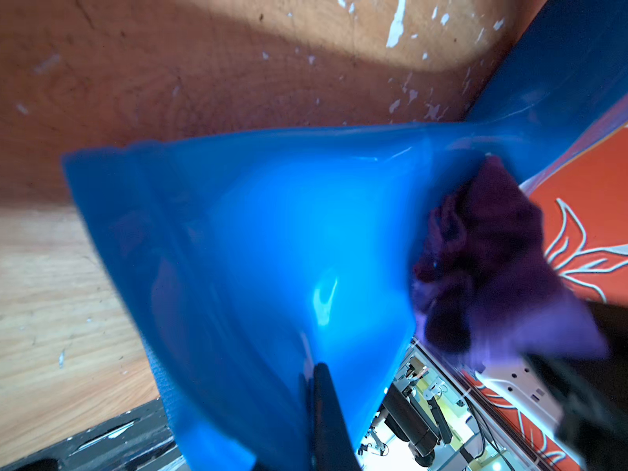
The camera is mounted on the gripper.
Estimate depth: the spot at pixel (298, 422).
~75 millimeters

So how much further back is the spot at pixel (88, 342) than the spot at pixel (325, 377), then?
~83 millimeters

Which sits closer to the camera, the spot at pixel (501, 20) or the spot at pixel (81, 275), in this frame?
the spot at pixel (81, 275)

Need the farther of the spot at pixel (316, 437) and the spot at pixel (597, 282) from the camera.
the spot at pixel (597, 282)

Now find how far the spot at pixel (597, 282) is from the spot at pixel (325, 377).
~623 millimeters

